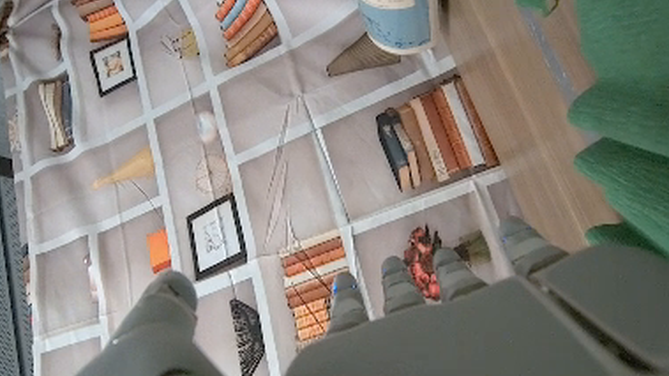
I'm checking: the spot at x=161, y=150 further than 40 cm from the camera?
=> Yes.
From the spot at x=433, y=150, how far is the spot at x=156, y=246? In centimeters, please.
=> I'd say 48.7 cm.
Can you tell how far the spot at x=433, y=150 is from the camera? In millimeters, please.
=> Somewhere near 578 mm.
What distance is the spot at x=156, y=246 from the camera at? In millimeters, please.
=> Its depth is about 679 mm.
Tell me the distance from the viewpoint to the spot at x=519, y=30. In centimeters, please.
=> It's about 32.2 cm away.
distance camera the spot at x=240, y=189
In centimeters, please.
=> Looks like 65.6 cm.
